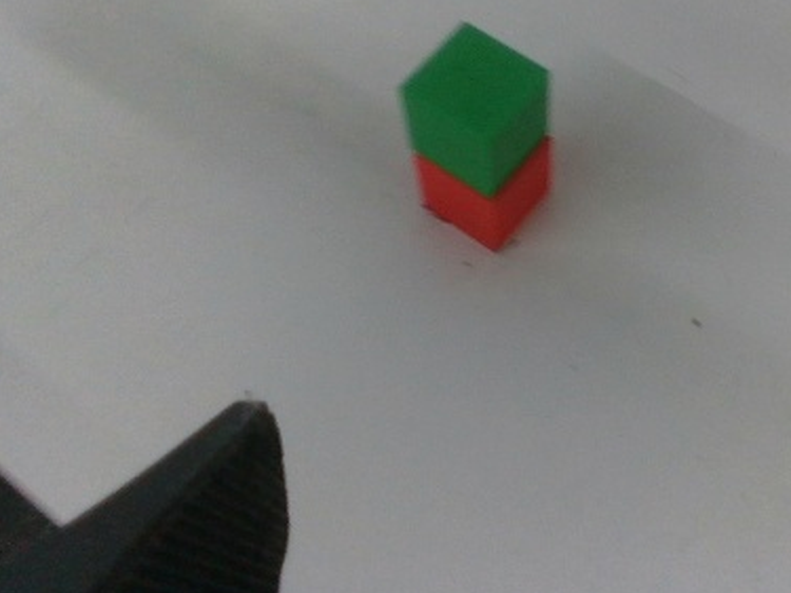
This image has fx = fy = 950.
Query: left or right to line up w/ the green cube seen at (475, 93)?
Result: Left.
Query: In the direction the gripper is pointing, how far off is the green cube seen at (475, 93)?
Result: About 0.321 metres.
